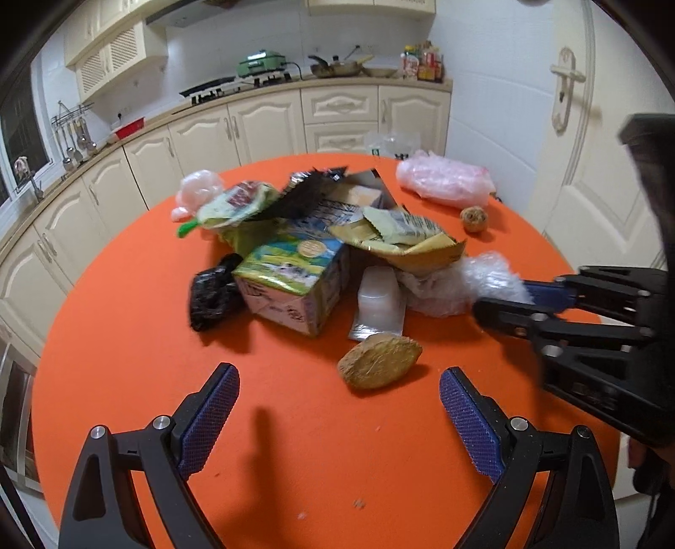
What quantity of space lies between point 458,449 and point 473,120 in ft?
4.26

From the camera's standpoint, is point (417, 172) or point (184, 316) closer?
point (184, 316)

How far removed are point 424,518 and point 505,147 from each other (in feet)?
3.65

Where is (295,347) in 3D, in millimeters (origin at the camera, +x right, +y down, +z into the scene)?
(-25, 31, 155)

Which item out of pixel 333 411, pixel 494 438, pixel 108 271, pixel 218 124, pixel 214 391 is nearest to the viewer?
pixel 494 438

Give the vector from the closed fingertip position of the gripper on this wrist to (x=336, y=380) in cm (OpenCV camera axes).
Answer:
(-0.1, 1.1, 0.9)

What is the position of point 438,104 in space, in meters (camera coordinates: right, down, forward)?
(0.531, -1.003, 1.088)

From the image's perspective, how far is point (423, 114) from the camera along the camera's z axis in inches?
44.80

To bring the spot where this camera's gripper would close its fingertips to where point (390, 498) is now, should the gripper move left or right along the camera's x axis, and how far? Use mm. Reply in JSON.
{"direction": "right", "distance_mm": 24}

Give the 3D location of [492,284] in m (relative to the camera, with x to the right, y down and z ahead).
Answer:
(0.086, -0.006, 0.133)

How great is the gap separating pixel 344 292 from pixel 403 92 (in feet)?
4.56

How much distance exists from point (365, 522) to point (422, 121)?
155.3 centimetres

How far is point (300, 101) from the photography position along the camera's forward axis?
1091 mm

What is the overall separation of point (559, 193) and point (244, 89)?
1499 millimetres

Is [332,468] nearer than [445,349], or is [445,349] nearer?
[332,468]

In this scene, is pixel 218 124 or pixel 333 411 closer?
pixel 333 411

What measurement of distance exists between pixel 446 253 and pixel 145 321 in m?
0.22

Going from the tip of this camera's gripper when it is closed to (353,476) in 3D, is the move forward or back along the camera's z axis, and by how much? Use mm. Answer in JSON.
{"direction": "back", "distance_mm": 26}

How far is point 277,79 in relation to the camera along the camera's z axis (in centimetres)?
115.3

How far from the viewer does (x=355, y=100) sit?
3.598 ft

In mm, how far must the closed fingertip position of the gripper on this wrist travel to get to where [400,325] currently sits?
45

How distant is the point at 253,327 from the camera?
0.545 feet

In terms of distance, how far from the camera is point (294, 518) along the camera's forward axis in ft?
0.30

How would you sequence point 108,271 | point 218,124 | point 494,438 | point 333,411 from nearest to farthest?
point 494,438, point 333,411, point 108,271, point 218,124

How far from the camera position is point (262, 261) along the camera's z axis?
0.470ft

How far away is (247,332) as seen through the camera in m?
0.16

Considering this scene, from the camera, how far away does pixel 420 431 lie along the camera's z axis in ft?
0.38
